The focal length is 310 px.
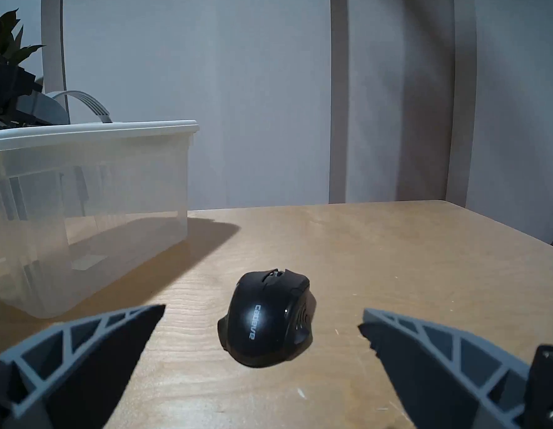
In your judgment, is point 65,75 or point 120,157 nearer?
point 120,157

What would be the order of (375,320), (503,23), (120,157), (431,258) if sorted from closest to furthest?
1. (375,320)
2. (120,157)
3. (431,258)
4. (503,23)

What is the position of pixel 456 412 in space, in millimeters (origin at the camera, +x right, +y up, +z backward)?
(42, -45, -62)

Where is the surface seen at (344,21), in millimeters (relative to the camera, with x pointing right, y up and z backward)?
(363, 1024, -1540)

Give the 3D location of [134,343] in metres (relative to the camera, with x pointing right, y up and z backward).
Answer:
(-0.044, -0.040, -0.087)

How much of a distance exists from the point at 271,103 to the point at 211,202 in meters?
0.607

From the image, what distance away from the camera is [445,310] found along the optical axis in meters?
0.268

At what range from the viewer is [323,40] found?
4.463ft

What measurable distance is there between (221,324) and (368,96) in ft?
5.547

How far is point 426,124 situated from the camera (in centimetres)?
174.1

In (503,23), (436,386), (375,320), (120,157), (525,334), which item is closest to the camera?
(436,386)

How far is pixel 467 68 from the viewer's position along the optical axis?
1.578 meters

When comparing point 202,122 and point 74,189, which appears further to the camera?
point 202,122

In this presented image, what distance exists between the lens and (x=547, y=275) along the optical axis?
0.317 meters

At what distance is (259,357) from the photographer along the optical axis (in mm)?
206

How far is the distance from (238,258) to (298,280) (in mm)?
137

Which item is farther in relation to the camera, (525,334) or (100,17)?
(100,17)

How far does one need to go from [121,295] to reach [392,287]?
0.283 meters

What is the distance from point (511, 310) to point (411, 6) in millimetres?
1887

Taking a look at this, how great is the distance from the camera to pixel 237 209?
0.606 metres

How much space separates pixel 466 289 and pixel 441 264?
61 mm

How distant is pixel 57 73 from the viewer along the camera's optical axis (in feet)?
4.269

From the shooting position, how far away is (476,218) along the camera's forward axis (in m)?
0.527
